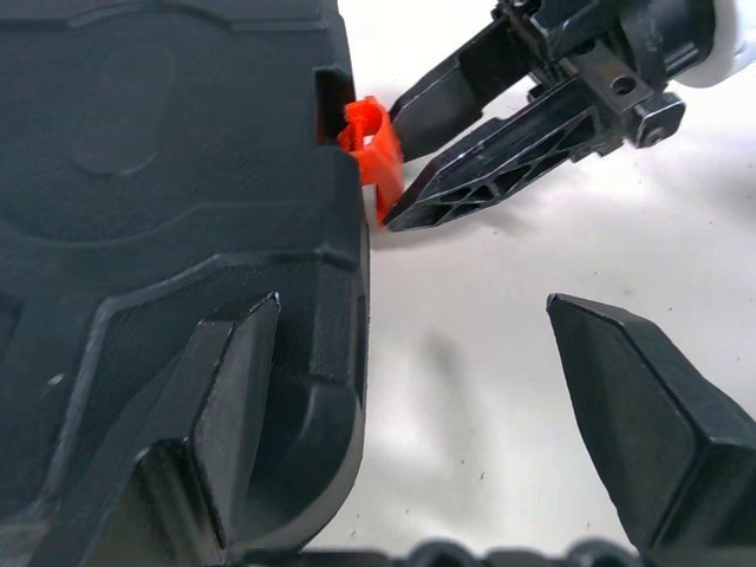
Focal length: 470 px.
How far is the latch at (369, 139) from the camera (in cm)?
16.3
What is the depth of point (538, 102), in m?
0.144
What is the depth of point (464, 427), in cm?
15.0
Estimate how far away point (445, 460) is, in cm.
14.4
